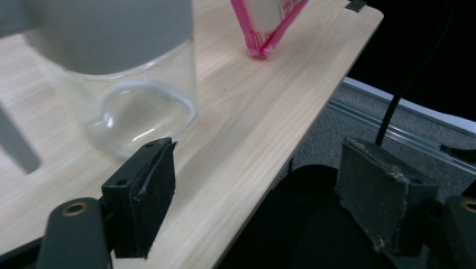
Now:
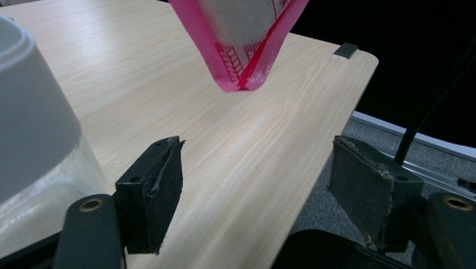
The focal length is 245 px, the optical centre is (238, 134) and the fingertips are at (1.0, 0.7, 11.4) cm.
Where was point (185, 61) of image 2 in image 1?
[217, 6]
